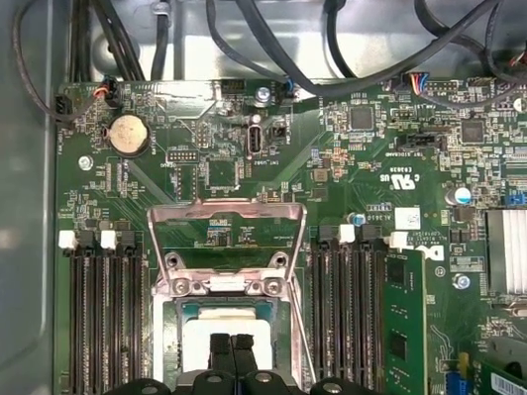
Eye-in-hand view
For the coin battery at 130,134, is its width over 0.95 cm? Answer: yes
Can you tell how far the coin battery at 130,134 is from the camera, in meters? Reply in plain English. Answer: In camera coordinates, the coin battery at 130,134 has a depth of 0.203 m.
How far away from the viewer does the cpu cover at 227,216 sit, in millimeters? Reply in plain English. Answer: Relative to the camera, the cpu cover at 227,216 sits at a depth of 205 mm.
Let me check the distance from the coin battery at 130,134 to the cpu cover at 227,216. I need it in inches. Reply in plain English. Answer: The vector from the coin battery at 130,134 to the cpu cover at 227,216 has a length of 2.6 in.
